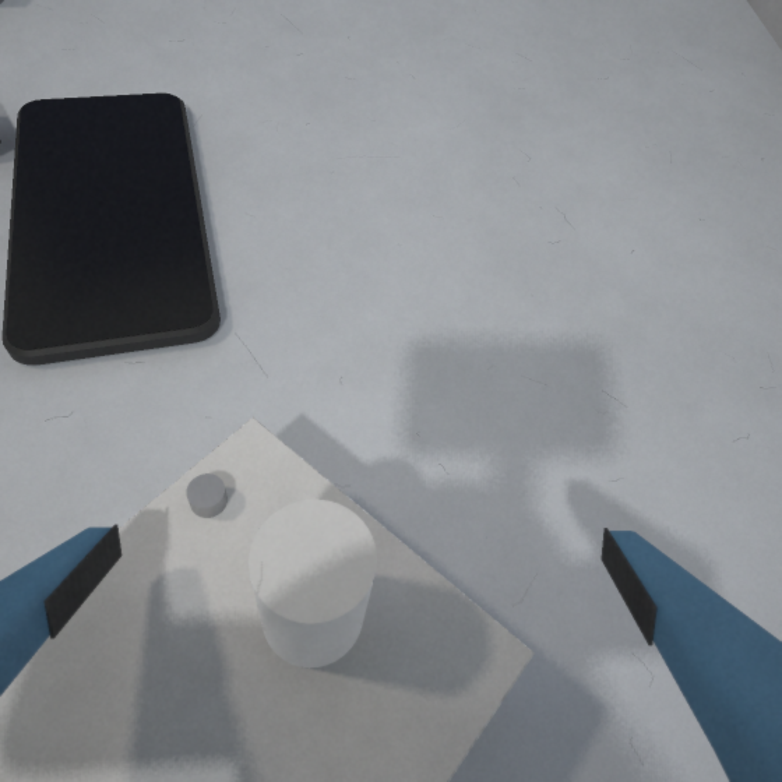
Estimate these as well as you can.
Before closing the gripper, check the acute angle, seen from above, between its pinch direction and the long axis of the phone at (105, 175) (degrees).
74°.
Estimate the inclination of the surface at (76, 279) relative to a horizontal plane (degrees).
0°.
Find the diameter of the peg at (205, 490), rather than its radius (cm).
0.9 cm.
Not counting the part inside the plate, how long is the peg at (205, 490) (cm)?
0.6 cm.
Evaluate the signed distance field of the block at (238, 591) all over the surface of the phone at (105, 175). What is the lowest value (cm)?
6.3 cm.
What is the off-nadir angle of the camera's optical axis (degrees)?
35°.
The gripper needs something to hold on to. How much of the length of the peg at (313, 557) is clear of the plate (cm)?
3.7 cm.
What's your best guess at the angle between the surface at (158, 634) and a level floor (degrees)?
0°.
